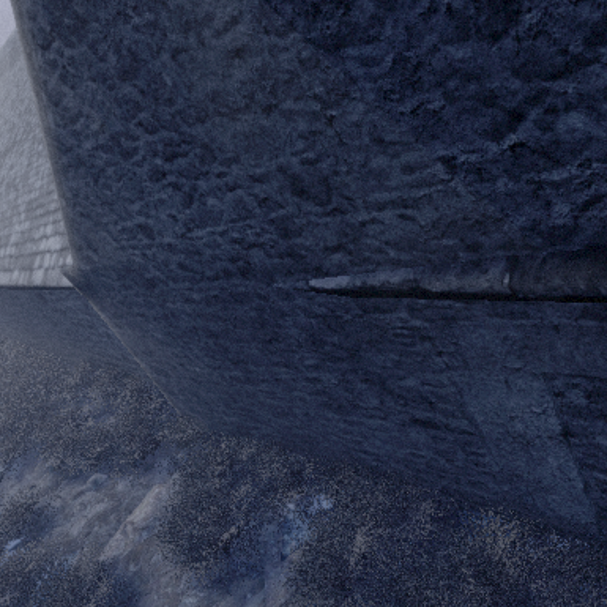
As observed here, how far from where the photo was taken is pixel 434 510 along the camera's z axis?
496cm

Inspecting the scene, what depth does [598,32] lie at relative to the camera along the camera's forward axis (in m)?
1.85

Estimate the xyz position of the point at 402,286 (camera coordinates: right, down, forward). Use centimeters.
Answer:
(68, -13, 337)

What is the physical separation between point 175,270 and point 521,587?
163 inches

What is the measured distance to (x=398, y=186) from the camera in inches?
116

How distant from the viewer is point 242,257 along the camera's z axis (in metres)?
4.43

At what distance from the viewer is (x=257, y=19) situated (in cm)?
274

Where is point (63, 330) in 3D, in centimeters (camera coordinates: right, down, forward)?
(-539, 54, 1194)

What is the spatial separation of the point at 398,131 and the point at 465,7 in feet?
2.40

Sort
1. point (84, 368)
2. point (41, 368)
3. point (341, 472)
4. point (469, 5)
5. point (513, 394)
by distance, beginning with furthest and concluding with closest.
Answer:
point (41, 368) > point (84, 368) > point (341, 472) > point (513, 394) > point (469, 5)

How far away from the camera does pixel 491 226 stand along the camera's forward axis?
9.07 ft

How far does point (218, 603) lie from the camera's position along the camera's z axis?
5757 mm

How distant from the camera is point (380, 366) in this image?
169 inches

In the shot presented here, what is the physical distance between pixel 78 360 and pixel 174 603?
8.51 metres

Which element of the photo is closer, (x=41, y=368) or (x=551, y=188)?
(x=551, y=188)

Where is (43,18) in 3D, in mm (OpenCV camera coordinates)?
(-1996, -2218, 3840)

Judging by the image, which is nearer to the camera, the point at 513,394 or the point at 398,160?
the point at 398,160

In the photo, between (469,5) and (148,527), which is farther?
(148,527)

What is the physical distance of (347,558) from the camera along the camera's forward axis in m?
4.94

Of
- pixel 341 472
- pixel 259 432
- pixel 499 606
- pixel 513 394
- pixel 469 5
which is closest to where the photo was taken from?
pixel 469 5

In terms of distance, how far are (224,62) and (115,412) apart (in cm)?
884

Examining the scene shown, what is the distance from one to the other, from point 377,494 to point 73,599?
13.5ft

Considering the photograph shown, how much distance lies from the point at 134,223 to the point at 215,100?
214 centimetres
